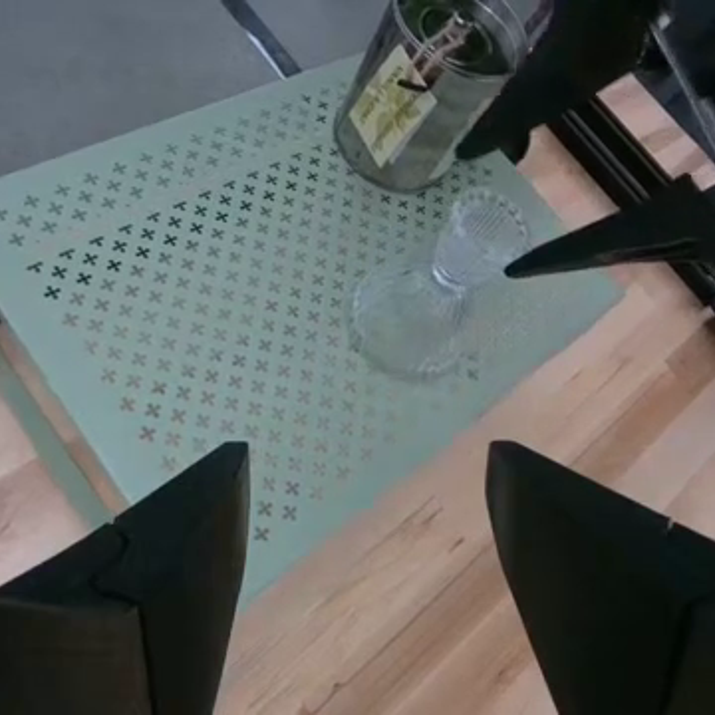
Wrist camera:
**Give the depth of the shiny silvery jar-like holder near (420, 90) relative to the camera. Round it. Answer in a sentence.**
It's roughly 31 centimeters from the lens.

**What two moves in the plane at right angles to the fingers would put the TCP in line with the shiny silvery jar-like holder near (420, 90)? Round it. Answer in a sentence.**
It needs 4 centimeters to the right and 7 centimeters up.

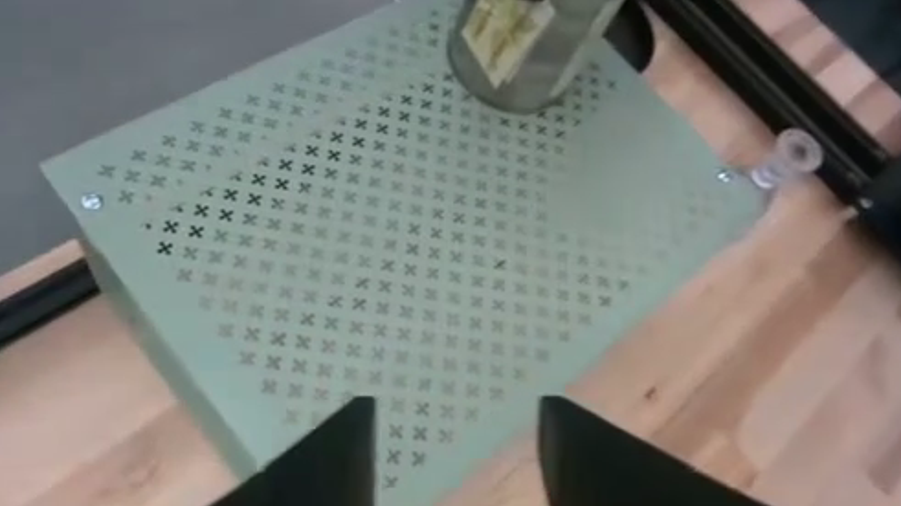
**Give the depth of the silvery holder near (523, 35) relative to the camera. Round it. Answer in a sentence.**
It's roughly 28 centimeters from the lens.

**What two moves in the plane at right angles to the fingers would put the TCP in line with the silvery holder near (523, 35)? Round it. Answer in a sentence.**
It needs 4 centimeters to the right and 9 centimeters up.

